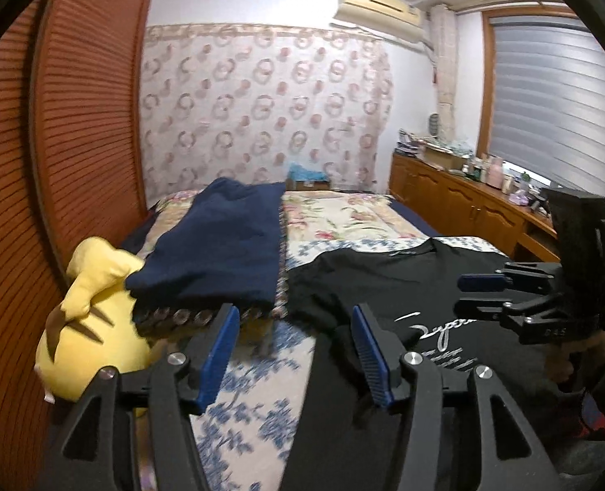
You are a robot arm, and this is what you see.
Find a flowered bed. Give the pixel, then the depth in meters. Answer: x=340, y=218, 1.27 meters
What's the camera's distance to the spot at pixel x=259, y=67? Answer: About 1.64 meters.
distance from camera to the yellow plush toy? Answer: Estimated at 0.30 meters.
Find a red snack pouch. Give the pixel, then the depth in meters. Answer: I don't see a red snack pouch.
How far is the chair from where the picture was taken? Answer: I can't answer that: there isn't a chair in the photo.
Which is nearest the camera out of the spot at pixel x=170, y=268 and the spot at pixel x=454, y=229? Answer: The spot at pixel x=170, y=268.
At which pixel can you see a folded navy garment, and how far away, in meters? Answer: x=221, y=242, 0.28 meters
